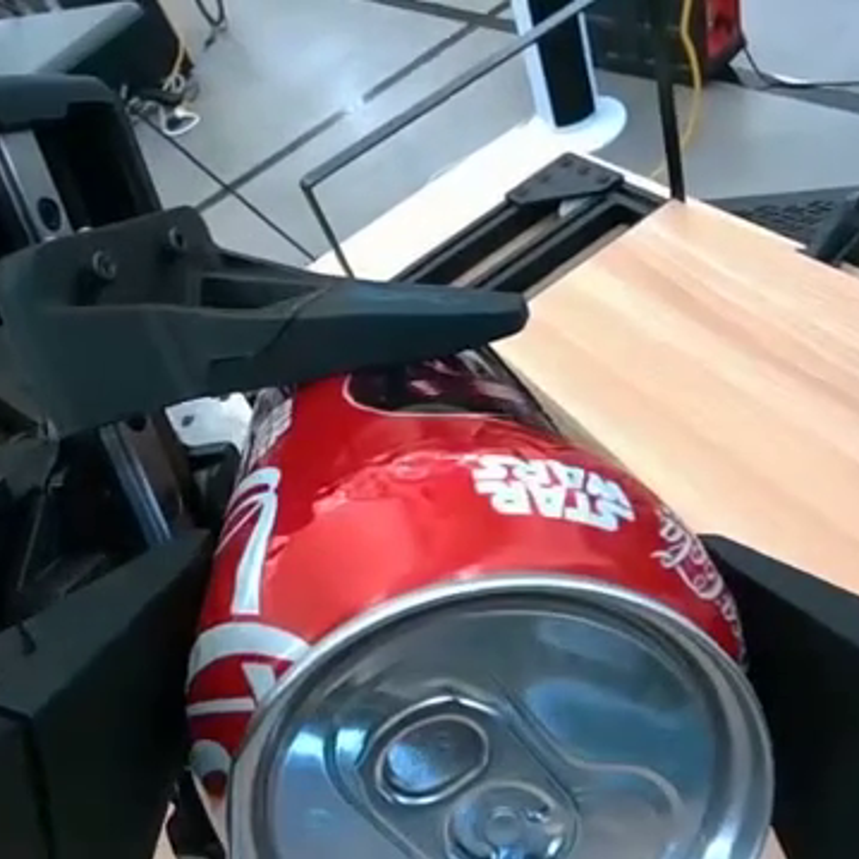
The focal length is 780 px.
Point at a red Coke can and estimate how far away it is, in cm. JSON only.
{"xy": [472, 697], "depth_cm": 7.0}
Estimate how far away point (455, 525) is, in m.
0.071
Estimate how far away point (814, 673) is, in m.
0.080
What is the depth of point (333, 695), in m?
0.069
